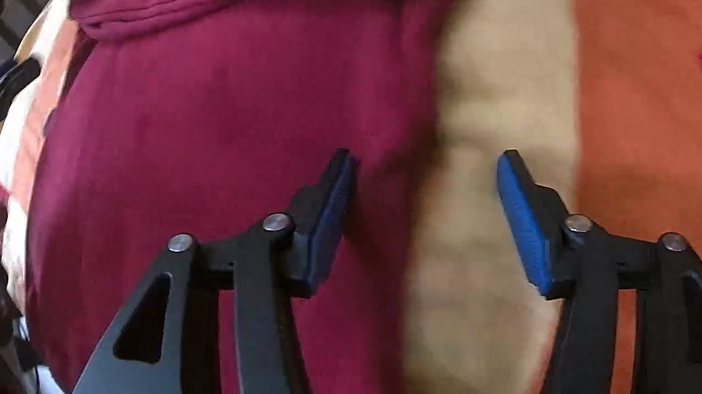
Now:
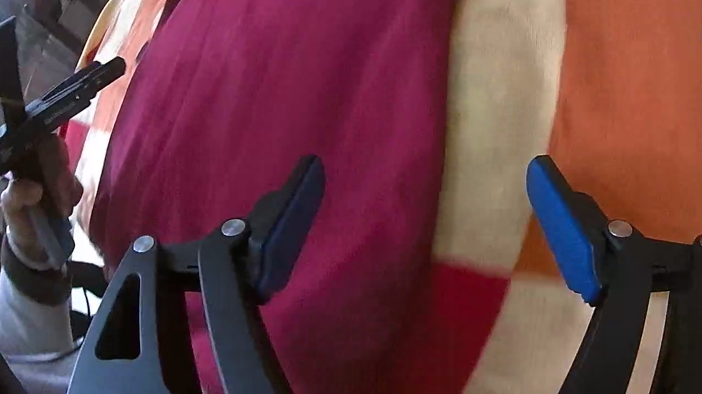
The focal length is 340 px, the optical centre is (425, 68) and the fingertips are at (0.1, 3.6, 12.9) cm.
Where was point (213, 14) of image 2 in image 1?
[113, 104]
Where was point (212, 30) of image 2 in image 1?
[112, 126]
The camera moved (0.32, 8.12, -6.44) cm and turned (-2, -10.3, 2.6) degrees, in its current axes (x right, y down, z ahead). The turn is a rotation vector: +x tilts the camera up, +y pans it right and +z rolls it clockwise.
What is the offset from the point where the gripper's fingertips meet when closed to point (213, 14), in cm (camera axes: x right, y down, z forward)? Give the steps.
Same point in image 1: (113, 104)
Lens distortion: too large to triangulate
Depth ≈ 25.4 cm
Right of the camera ≈ -18.6 cm
Down from the camera ≈ -4.7 cm
From the fingertips = (right, down, depth) - fingertips = (-18.6, -4.7, 25.4) - (0.1, 3.6, 12.9) = (-18.7, -8.3, 12.5) cm
Is that point where the fingertips would close? no
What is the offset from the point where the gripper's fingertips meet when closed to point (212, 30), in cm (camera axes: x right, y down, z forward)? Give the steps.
Same point in image 1: (112, 126)
Lens distortion: too large to triangulate
Depth ≈ 24.1 cm
Right of the camera ≈ -17.7 cm
Down from the camera ≈ -3.1 cm
From the fingertips = (right, down, depth) - fingertips = (-17.7, -3.1, 24.1) - (0.1, 3.6, 12.9) = (-17.8, -6.7, 11.2) cm
Is that point where the fingertips would close? no
